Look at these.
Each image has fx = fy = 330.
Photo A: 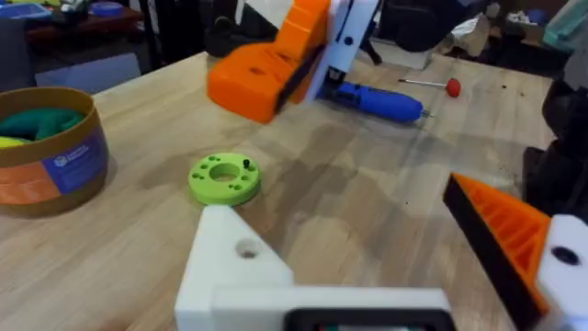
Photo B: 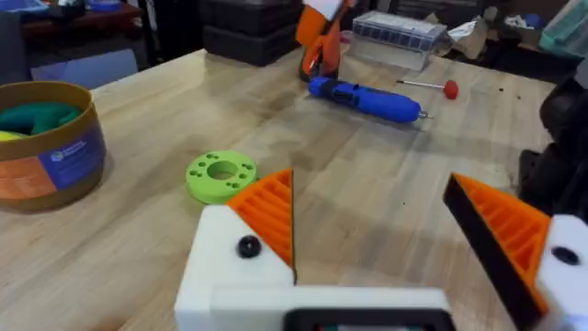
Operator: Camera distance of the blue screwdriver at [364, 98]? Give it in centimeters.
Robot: 58.2
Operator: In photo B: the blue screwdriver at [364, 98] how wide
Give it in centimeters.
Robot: 4.3
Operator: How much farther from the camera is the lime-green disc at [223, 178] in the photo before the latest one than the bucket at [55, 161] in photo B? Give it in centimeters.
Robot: 10.0
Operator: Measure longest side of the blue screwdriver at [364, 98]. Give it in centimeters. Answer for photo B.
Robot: 20.7
